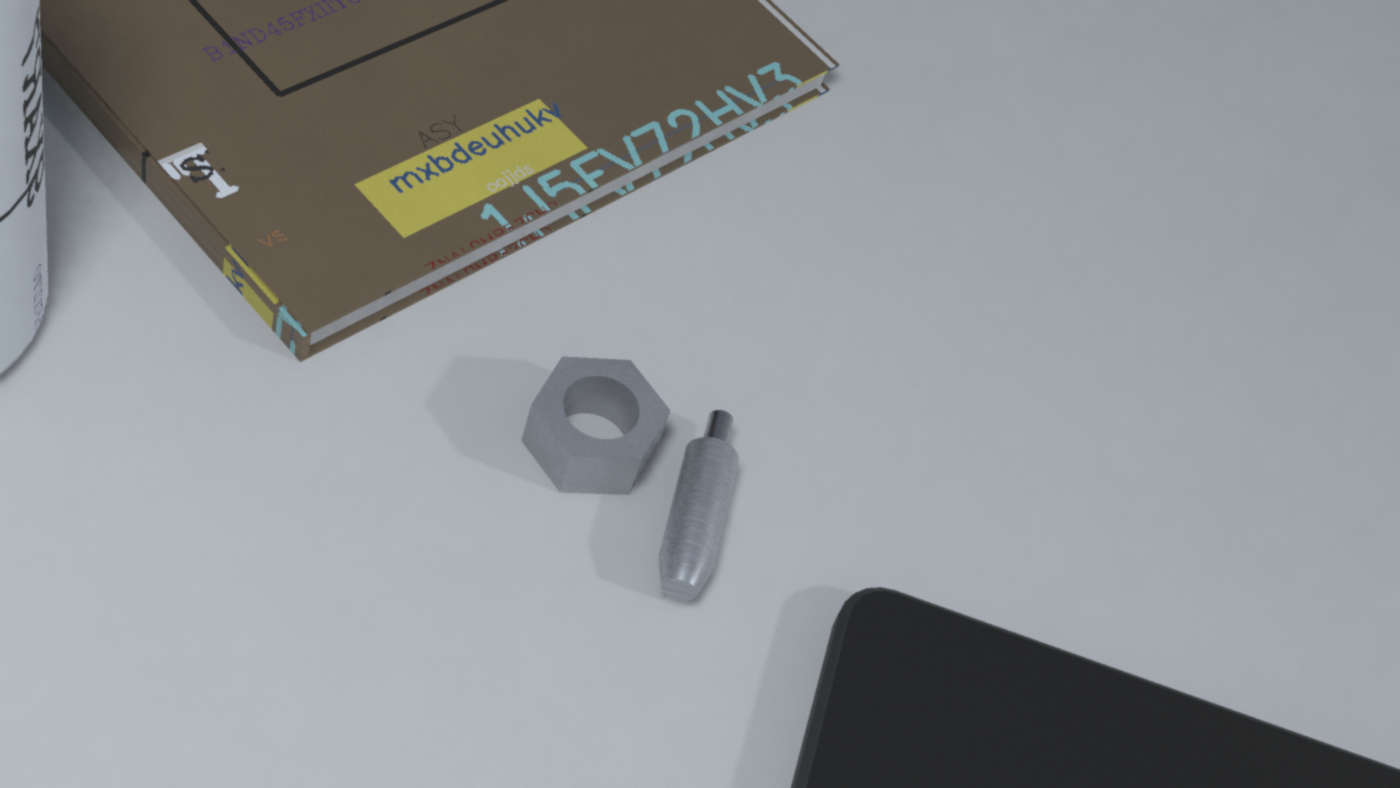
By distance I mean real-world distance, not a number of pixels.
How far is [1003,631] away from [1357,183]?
0.197m

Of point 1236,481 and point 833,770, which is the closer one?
point 833,770

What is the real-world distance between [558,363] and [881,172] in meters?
0.117

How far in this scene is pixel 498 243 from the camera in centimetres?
46.2

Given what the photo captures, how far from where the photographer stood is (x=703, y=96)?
49.6cm

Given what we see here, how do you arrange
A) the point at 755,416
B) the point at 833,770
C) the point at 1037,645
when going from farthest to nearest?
the point at 755,416, the point at 1037,645, the point at 833,770

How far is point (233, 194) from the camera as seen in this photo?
17.52 inches

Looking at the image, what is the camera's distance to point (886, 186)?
0.506 metres

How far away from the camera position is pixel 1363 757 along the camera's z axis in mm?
427

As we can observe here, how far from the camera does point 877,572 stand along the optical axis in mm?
436

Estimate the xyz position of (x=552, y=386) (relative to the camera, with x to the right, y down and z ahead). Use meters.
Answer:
(-0.031, -0.002, 0.429)

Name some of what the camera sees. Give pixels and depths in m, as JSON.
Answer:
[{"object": "plug", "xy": [698, 510], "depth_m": 0.421}]

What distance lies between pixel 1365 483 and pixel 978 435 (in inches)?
3.78

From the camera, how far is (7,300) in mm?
397

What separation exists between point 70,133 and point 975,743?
9.36 inches

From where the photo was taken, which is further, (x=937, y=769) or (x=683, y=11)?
(x=683, y=11)

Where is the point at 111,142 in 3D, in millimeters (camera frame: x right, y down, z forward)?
(-131, -56, 457)

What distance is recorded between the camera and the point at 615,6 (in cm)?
50.8
